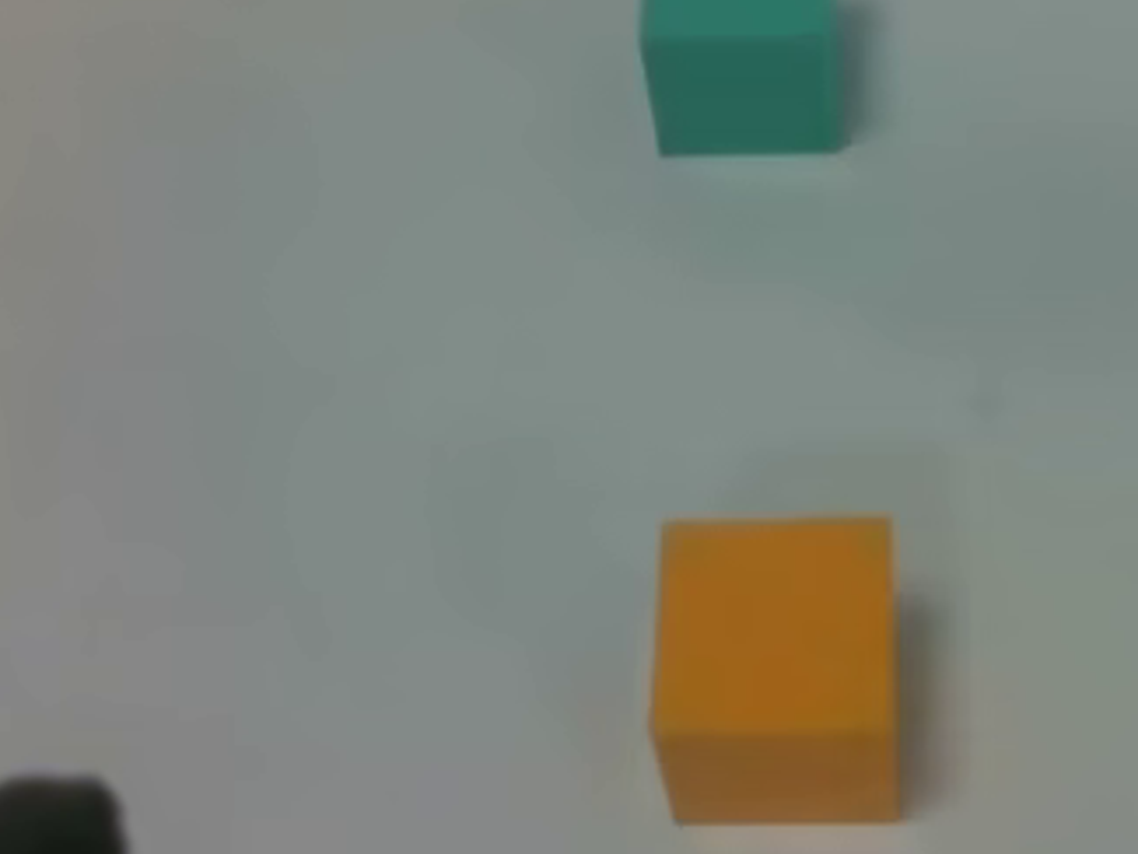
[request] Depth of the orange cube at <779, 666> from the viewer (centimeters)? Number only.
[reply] 35
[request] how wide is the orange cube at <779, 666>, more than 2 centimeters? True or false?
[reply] true
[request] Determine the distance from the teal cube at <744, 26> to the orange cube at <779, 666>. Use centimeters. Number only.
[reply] 15
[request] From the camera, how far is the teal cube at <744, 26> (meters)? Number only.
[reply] 0.44
